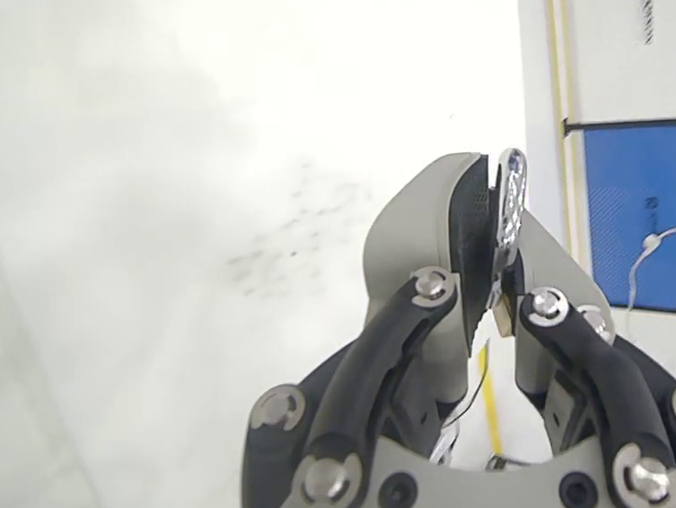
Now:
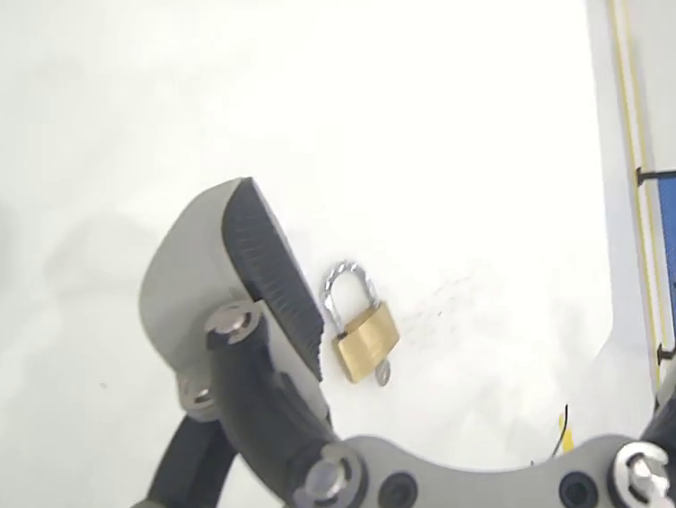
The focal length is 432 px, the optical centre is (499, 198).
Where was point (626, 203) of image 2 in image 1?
[551, 153]
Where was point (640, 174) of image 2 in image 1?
[566, 125]
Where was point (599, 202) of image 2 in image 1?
[521, 133]
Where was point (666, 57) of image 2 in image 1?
[597, 6]
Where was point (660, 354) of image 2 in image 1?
hidden
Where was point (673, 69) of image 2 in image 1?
[603, 20]
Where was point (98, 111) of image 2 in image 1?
out of view
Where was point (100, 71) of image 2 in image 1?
out of view
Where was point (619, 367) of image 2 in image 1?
hidden
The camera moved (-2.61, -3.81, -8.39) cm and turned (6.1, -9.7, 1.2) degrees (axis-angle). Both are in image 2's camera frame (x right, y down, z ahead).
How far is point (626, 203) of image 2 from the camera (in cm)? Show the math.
Same point in image 1: (551, 153)
Lens distortion: small
Corrected for the turn = (551, 153) rotated by (-6.1, 9.7, -1.2) degrees = (627, 197)
Parallax in y = 197 - 203 = -6 px, too small to triangulate
Estimated depth: about 321.2 cm
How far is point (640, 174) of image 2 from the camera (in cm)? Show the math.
Same point in image 1: (566, 125)
Lens distortion: small
Corrected for the turn = (566, 125) rotated by (-6.1, 9.7, -1.2) degrees = (641, 168)
Parallax in y = 168 - 174 = -6 px, too small to triangulate
Estimated depth: about 330.1 cm
